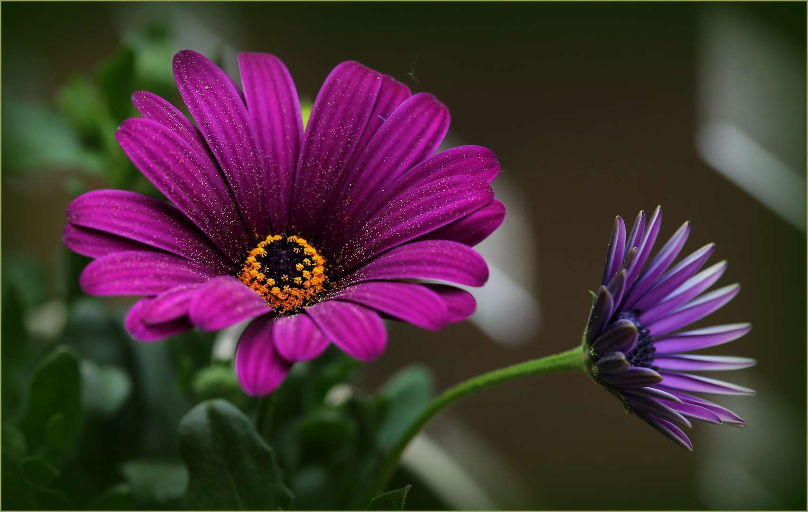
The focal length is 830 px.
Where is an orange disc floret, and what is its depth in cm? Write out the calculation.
Location: (284, 272)
Edge pixels: (244, 260), (324, 284)
Size in pixels = √((324 - 244)² + (284 - 260)²) = 84 px
Real size ≈ 1.1 cm
Depth = focal length · real size / size in pixels = 830 · 1.1 / 84 = 10.9 cm
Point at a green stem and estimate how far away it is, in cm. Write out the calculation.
Location: (469, 388)
Edge pixels: (367, 500), (580, 346)
Size in pixels = √((580 - 367)² + (500 - 346)²) = 263 px
Real size ≈ 3.5 cm
Depth = focal length · real size / size in pixels = 830 · 3.5 / 263 = 11.0 cm
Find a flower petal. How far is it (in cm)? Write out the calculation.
Location: (227, 134)
Edge pixels: (190, 50), (269, 233)
Size in pixels = √((269 - 190)² + (233 - 50)²) = 199 px
Real size ≈ 2.5 cm
Depth = focal length · real size / size in pixels = 830 · 2.5 / 199 = 10.4 cm
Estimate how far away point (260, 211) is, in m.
0.113
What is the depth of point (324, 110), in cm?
10.8
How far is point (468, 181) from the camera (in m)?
0.101
